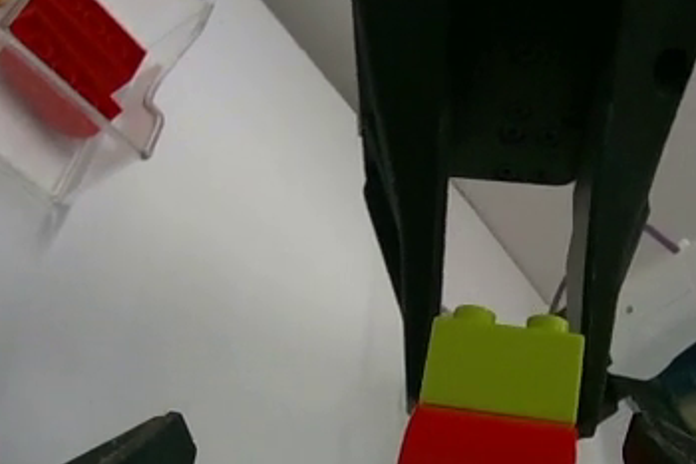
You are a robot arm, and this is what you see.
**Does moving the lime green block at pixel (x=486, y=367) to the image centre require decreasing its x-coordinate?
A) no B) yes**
B)

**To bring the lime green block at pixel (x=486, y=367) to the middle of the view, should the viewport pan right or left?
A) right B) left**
A)

